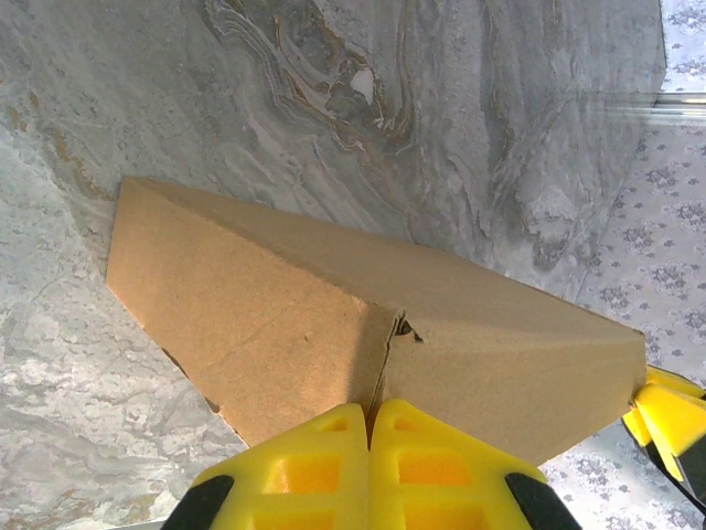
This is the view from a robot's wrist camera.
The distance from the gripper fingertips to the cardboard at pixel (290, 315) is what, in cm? 3.2 cm
